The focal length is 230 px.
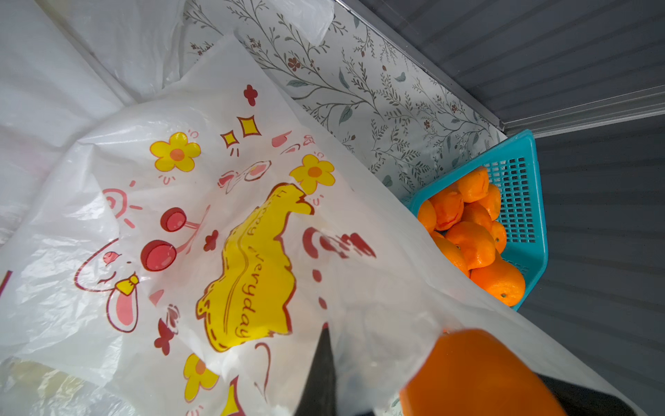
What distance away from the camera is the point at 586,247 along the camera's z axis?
463mm

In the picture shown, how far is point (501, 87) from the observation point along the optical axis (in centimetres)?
48.3

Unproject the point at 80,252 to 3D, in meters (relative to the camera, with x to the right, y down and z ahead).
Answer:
(-0.197, 0.033, 0.182)

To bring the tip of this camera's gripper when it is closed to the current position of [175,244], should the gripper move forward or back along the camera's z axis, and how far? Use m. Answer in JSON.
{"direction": "forward", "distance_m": 0.113}

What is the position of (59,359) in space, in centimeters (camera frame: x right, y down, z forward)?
(-20.5, 10.7, 17.4)

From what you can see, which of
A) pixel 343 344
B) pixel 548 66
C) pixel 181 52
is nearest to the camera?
pixel 343 344

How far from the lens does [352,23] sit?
1.093 feet

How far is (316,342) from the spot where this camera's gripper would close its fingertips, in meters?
0.007

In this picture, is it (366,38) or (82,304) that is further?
(366,38)

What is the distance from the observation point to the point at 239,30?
255 mm

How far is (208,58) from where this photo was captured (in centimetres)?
23.8

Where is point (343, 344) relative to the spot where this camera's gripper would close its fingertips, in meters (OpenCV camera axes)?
(0.004, -0.003, -0.009)

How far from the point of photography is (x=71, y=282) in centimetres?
17.9

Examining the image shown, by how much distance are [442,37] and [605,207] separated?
0.445 metres

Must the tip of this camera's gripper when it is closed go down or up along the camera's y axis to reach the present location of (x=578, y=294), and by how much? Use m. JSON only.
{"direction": "down", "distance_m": 0.111}

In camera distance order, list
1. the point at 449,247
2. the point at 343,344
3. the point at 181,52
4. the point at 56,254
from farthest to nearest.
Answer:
the point at 449,247 → the point at 181,52 → the point at 56,254 → the point at 343,344

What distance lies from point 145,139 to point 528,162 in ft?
1.854

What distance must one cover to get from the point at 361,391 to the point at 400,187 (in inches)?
13.89

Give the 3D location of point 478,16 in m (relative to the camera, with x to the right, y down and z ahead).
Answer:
(0.219, -0.269, 0.348)

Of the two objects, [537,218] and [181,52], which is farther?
[537,218]

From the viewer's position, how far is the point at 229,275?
5.64 inches

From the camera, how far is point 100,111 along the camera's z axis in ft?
0.635

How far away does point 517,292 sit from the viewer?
364mm

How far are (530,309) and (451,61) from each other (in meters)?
0.523

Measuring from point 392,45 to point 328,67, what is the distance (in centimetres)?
14.2

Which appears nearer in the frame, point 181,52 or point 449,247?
point 181,52

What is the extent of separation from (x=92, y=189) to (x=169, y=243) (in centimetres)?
6.5
